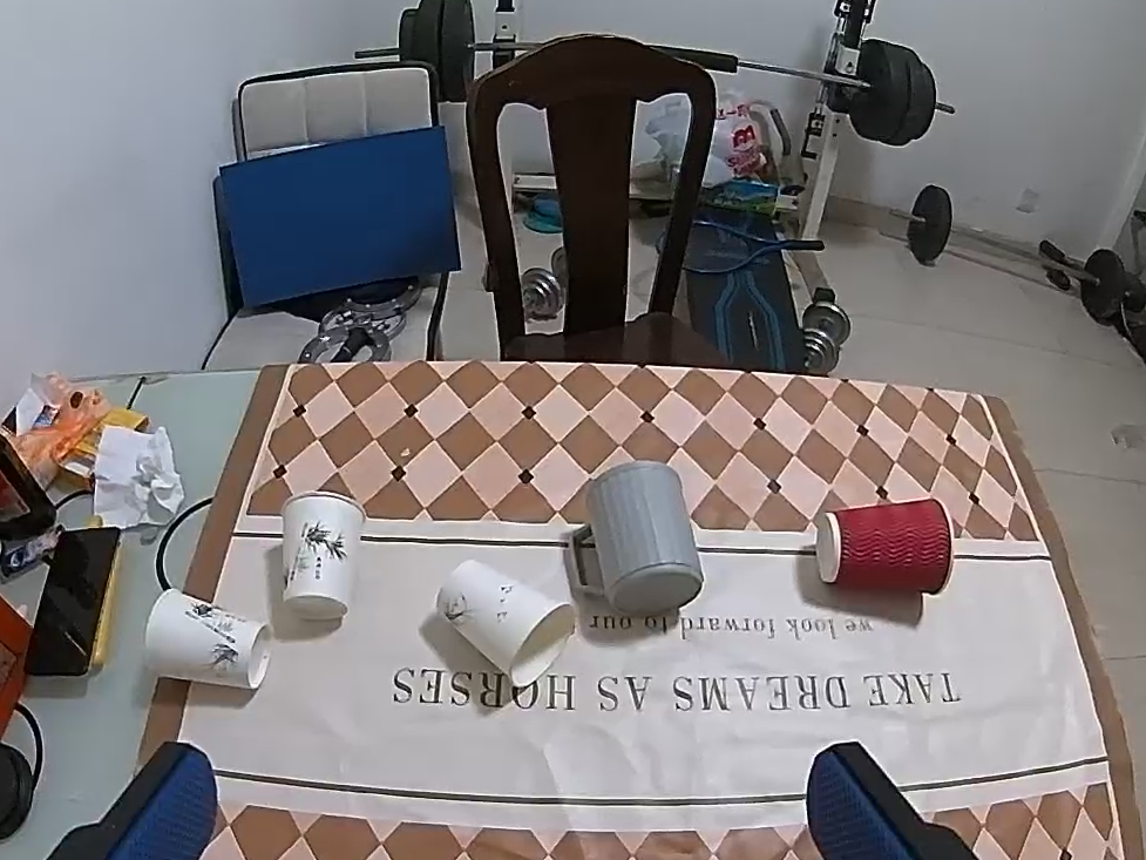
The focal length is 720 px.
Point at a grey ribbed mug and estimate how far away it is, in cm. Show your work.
Pixel: (641, 535)
Edges: (615, 467), (648, 613)
Size in the image = √((648 - 615)² + (613 - 467)²) = 150 px
Actual size ≈ 11.7 cm
Depth = focal length · actual size / size in the image = 720 · 11.7 / 150 = 56.2 cm
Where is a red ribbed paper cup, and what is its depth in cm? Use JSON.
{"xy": [886, 543], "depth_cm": 52.9}
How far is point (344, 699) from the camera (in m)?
0.534
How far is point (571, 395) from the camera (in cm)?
71.6
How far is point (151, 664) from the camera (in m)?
0.499
